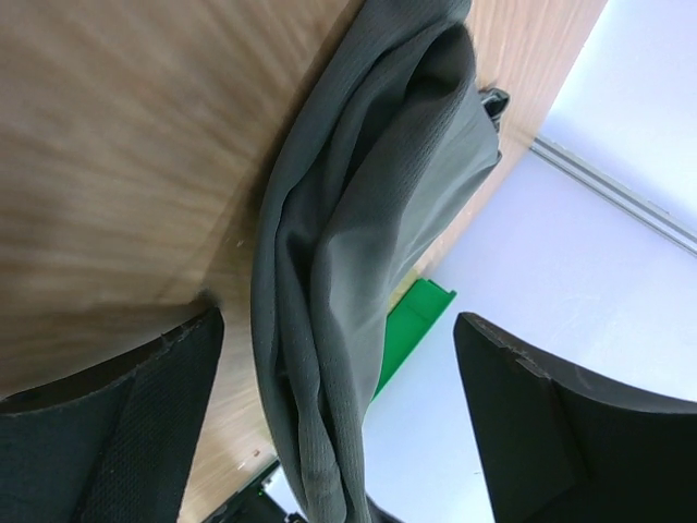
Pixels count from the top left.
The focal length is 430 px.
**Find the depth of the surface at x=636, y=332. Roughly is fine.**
795 mm

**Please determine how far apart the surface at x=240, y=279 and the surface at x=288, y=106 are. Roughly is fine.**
66 mm

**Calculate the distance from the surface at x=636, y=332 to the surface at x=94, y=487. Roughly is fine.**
933 mm

